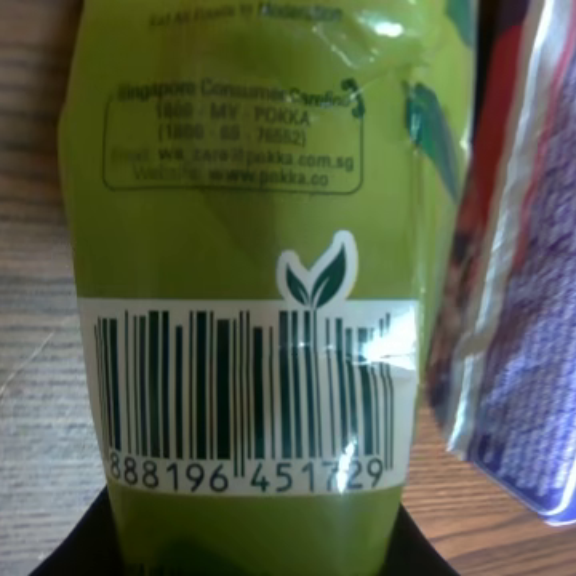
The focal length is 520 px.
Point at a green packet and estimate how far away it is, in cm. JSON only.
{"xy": [264, 127], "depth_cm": 6.9}
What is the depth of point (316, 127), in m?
0.070
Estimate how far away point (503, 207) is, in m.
0.101
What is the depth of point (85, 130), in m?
0.081
